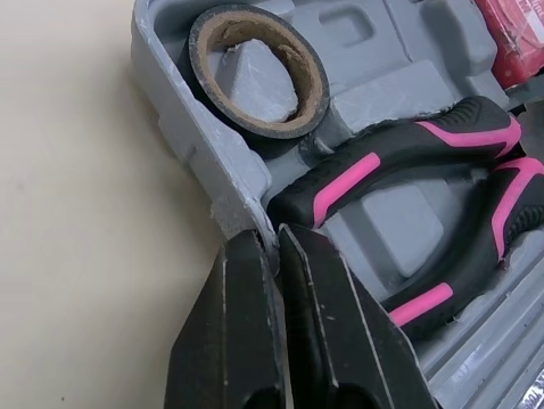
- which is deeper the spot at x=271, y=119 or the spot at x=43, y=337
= spot at x=271, y=119
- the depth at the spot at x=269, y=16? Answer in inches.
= 4.9
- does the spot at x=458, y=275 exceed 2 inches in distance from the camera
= yes
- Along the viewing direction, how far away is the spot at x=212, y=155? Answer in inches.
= 3.8
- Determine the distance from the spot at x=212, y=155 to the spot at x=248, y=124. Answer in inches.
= 0.7
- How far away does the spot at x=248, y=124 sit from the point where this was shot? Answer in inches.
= 4.2
